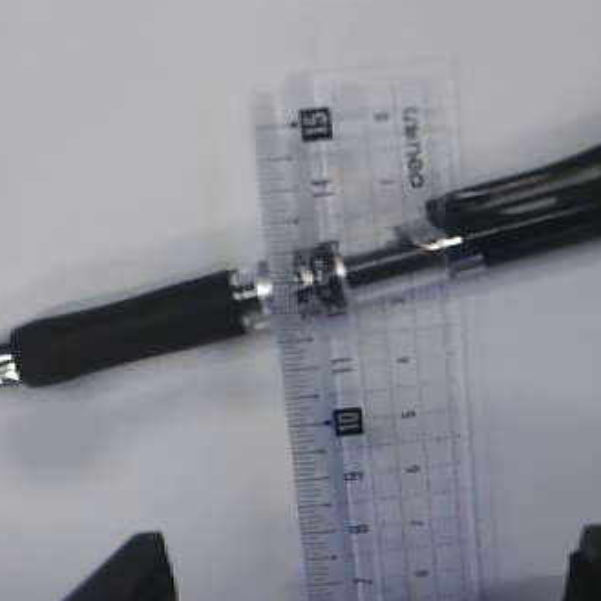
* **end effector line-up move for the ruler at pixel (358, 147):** 0.0 cm left; 4.4 cm up
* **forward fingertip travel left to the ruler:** 5.7 cm
